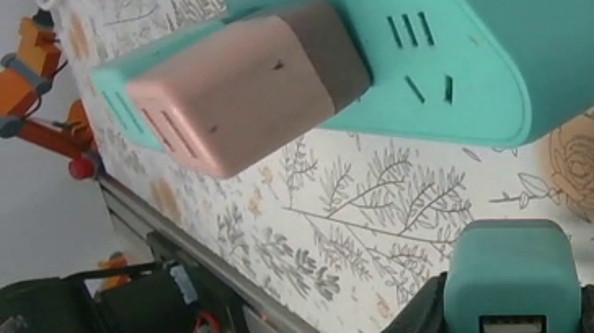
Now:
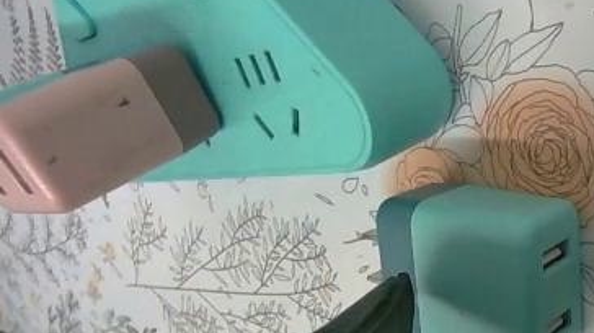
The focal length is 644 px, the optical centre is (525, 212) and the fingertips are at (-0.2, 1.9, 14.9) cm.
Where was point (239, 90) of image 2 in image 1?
[390, 49]
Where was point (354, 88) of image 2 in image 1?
[515, 61]
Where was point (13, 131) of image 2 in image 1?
[178, 99]
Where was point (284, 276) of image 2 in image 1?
[428, 224]
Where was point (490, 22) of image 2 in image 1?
out of view
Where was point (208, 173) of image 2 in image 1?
[358, 127]
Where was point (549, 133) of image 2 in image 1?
out of view
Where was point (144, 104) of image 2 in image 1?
[298, 67]
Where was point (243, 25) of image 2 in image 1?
out of view
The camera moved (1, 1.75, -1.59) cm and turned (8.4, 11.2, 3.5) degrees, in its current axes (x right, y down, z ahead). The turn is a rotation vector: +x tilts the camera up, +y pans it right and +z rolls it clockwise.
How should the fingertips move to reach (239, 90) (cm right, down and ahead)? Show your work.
Same point in image 1: (390, 49)
Lens distortion: small
Corrected for the turn = (390, 49) rotated by (-8.4, -11.2, -3.5) degrees = (249, 152)
Parallax in y = 152 - 90 = 62 px
Pixels from centre = 152 - 212 = -60 px
Depth = (focal length * move down - pixels from centre * move ahead) / parallax = (644 * 1.75 - (-60) * (-1.59)) / 62 = (1127 - 95.4) / 62 = 1031.6 / 62 = 16.6 cm
Right of the camera = (x - centre x) * depth / focal length = (239 - 525) * 16.6 / 644 = -7.4 cm
Down from the camera = (y - centre y) * depth / focal length = (90 - 212) * 16.6 / 644 = -3.1 cm
Offset = (right, down, depth) - fingertips = (-7.4, -3.1, 16.6) - (-0.2, 1.9, 14.9) = (-7.2, -5.0, 1.7) cm
Is that point where the fingertips would close? no
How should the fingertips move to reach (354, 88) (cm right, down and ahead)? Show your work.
Same point in image 1: (515, 61)
Lens distortion: small
Corrected for the turn = (515, 61) rotated by (-8.4, -11.2, -3.5) degrees = (382, 161)
Parallax in y = 161 - 88 = 73 px
Pixels from centre = 161 - 212 = -51 px
Depth = (focal length * move down - pixels from centre * move ahead) / parallax = (644 * 1.75 - (-51) * (-1.59)) / 73 = (1127 - 81.09) / 73 = 1045.91 / 73 = 14.3 cm
Right of the camera = (x - centre x) * depth / focal length = (354 - 525) * 14.3 / 644 = -3.8 cm
Down from the camera = (y - centre y) * depth / focal length = (88 - 212) * 14.3 / 644 = -2.8 cm
Offset = (right, down, depth) - fingertips = (-3.8, -2.8, 14.3) - (-0.2, 1.9, 14.9) = (-3.6, -4.7, -0.6) cm
Is that point where the fingertips would close? no
